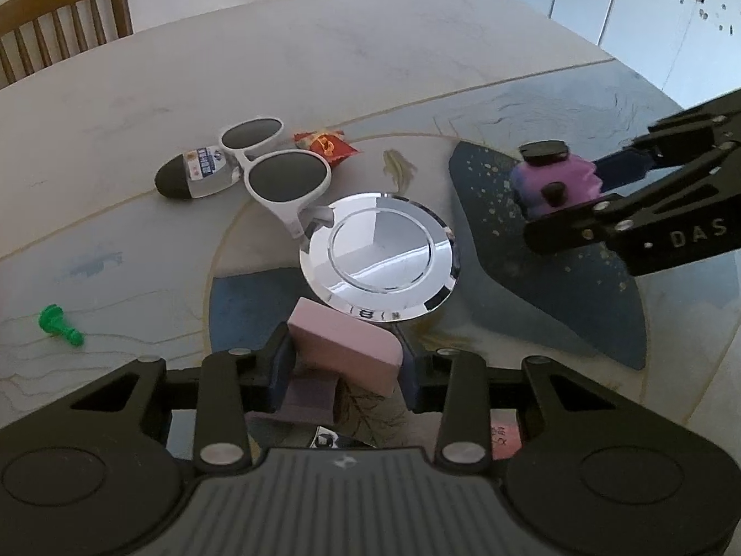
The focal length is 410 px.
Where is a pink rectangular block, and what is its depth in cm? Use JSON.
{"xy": [348, 346], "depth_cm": 12.7}
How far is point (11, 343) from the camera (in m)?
0.169
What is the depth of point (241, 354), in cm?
10.5
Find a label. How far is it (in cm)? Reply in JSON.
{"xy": [206, 162], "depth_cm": 23.7}
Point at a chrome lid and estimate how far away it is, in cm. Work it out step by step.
Pixel: (381, 260)
Endpoints: (313, 233), (454, 284)
Size in the image = sqrt((454 - 313)^2 + (284 - 233)^2) = 150 px
Physical size ≈ 6.9 cm
Depth = focal length * physical size / size in the image = 410 * 6.9 / 150 = 18.9 cm
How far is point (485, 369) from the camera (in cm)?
9.1
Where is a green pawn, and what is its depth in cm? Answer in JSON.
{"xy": [61, 324], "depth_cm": 17.1}
